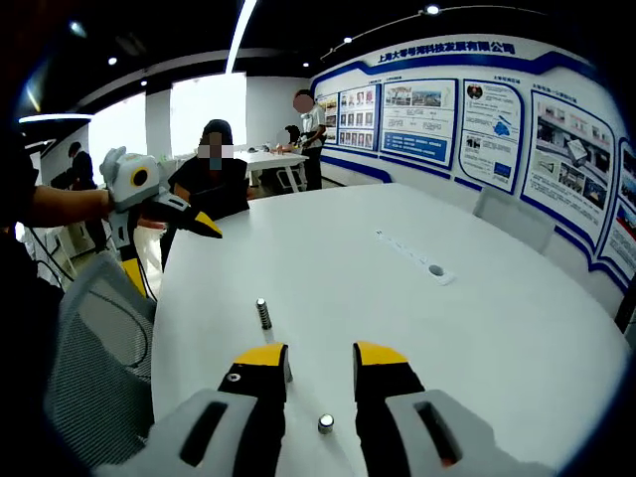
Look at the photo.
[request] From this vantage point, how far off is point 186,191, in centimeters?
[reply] roughly 86.2 cm
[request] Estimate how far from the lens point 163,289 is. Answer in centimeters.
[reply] roughly 36.1 cm
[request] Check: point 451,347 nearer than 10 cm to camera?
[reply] no
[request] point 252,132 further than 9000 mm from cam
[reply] no
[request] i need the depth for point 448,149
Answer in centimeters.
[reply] roughly 176.1 cm
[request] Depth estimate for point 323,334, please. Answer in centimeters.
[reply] roughly 30.0 cm
